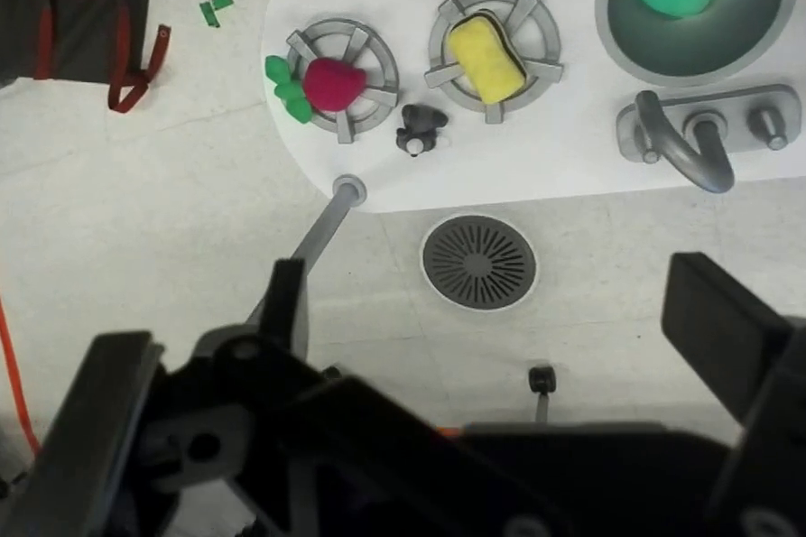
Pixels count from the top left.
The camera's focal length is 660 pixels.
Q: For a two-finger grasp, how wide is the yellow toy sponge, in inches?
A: 1.9 inches
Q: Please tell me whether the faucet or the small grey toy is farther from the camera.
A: the small grey toy
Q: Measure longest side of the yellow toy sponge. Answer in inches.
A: 3.4 inches
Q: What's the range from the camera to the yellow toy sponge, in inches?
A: 24.7 inches
